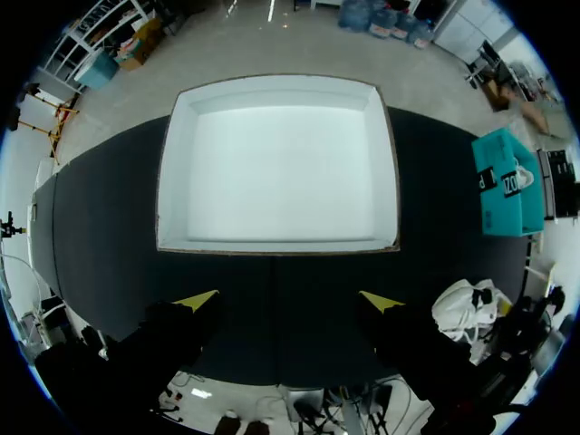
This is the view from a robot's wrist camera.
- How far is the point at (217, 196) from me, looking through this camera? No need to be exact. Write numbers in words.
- Three hundred fifty-two millimetres.
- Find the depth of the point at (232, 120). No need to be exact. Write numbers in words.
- Three hundred fifty-two millimetres.
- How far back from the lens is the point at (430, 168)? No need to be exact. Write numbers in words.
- Three hundred fifty millimetres.
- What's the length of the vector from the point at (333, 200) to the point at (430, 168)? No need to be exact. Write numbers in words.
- Two hundred sixty-two millimetres.
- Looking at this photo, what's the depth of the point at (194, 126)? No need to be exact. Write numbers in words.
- Three hundred forty-six millimetres.
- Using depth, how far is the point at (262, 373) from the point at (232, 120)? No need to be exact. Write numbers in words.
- Five hundred eighty-one millimetres.
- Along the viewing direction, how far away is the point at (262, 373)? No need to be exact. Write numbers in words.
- Three hundred fifty-one millimetres.
